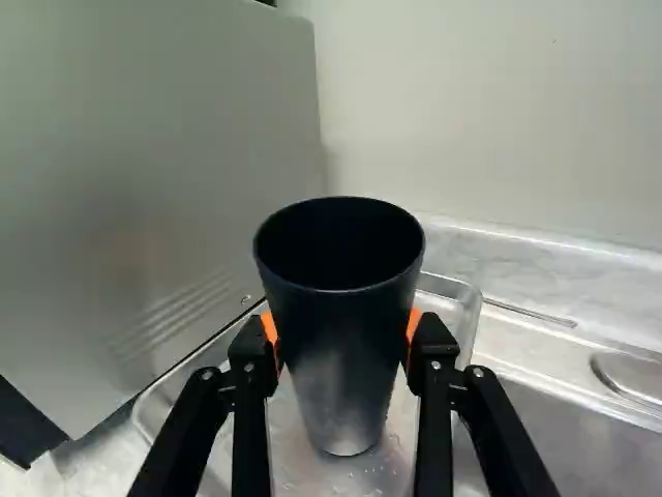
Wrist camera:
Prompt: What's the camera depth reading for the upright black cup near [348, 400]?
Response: 0.126 m.

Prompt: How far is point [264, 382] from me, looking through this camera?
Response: 0.122 m.

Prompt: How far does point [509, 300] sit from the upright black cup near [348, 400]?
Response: 0.303 m.

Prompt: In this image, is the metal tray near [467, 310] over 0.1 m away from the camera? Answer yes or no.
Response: Yes.

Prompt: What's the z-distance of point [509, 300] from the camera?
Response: 0.330 m.

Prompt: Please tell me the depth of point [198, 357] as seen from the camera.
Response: 0.252 m.

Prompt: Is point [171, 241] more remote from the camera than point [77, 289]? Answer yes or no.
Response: Yes.

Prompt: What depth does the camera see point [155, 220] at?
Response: 0.186 m.

